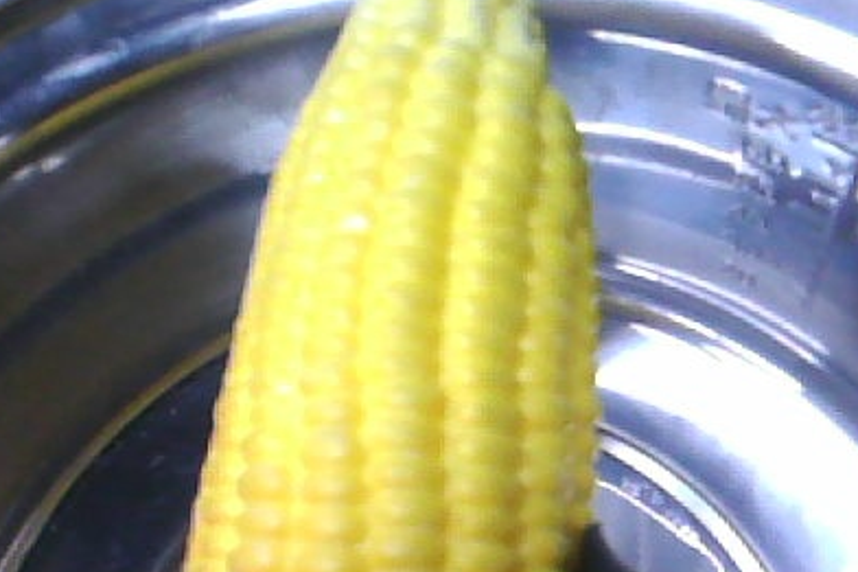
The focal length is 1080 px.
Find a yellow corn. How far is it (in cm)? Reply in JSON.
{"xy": [401, 454], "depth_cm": 10.0}
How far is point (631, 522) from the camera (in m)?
0.199
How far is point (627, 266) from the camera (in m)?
0.192
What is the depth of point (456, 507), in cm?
9.9
